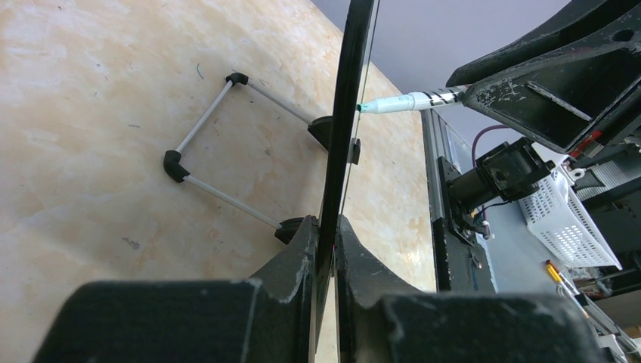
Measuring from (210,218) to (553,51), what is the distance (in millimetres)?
238

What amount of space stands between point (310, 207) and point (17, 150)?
0.215 m

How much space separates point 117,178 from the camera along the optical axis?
0.209 meters

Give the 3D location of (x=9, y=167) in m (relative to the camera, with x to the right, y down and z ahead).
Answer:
(-0.170, -0.008, 0.174)

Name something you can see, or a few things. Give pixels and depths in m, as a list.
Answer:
- marker (401, 102): 0.179 m

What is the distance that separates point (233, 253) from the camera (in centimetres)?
23.7

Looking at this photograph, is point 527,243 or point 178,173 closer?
point 178,173

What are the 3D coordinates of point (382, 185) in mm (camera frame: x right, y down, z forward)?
(78, 6, 446)

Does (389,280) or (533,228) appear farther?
(533,228)

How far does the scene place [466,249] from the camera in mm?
505

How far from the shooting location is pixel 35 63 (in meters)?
0.212

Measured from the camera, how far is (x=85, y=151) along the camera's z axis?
204mm

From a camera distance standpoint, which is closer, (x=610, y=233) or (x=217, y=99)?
(x=217, y=99)

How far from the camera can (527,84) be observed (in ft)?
0.599

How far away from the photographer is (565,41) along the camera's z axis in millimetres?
186

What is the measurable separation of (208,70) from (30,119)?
162 mm

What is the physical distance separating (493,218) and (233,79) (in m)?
0.600

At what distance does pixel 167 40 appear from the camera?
30.7 cm
